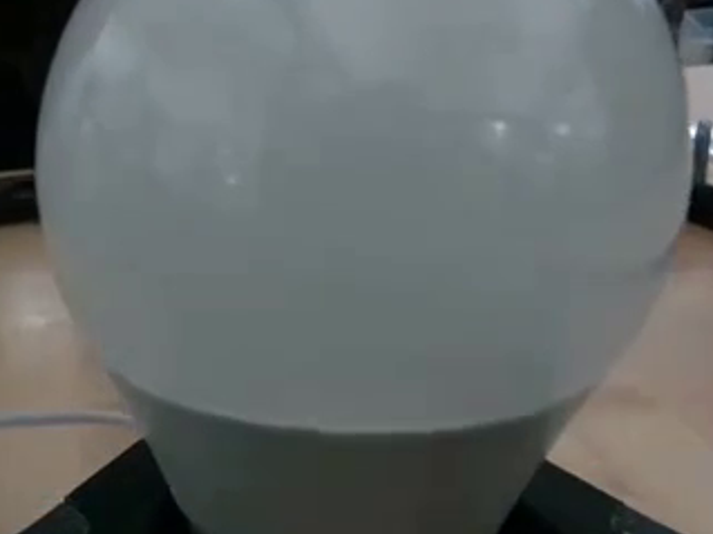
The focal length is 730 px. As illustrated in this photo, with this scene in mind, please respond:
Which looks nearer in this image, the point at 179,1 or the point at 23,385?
the point at 179,1

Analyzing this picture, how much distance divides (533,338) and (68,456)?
230mm

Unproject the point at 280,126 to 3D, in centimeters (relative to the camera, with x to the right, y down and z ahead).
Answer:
(-0.6, -1.1, 5.7)

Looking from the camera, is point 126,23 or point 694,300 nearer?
point 126,23

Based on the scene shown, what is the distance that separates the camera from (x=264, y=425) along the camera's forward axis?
59 mm

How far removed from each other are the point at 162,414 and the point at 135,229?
1.7 cm

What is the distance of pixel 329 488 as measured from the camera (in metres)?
0.062

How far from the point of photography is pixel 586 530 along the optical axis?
71 mm

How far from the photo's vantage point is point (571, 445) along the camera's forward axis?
10.44 inches

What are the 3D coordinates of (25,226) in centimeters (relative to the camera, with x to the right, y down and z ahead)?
(-23.5, -2.9, 49.4)

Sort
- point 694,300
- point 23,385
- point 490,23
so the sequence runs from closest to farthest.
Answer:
point 490,23 < point 23,385 < point 694,300

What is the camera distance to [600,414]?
285mm

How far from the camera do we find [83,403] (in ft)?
0.925

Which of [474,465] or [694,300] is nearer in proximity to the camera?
[474,465]

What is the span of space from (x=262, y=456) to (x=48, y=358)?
28.9 cm

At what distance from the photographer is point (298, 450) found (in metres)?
0.060

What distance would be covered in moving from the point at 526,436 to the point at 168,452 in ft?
0.107

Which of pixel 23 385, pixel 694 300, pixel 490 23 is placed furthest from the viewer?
pixel 694 300

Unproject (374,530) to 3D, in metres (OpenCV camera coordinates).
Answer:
(0.002, 0.024, 0.066)

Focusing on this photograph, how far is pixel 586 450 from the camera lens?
26.2 centimetres

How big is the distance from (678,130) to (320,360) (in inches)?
1.47

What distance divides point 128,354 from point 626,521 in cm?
5.1

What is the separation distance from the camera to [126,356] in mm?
62
